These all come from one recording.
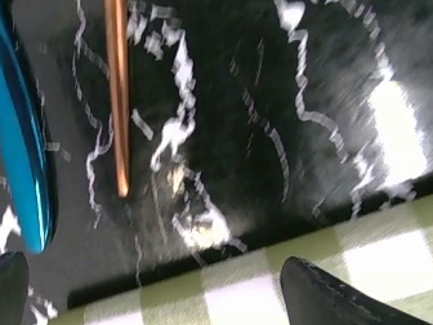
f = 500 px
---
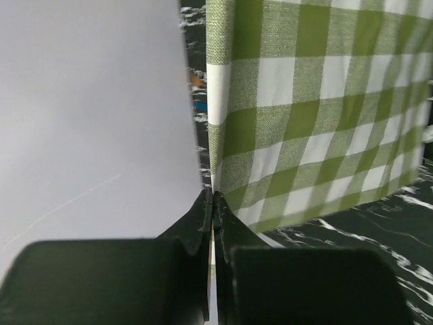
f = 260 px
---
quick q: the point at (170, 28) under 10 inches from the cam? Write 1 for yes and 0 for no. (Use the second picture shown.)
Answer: 0
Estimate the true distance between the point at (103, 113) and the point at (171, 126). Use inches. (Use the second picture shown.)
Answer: 6.9 inches.
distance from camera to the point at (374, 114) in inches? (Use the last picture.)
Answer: 9.1 inches.
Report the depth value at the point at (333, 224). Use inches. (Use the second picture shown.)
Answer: 19.4 inches.
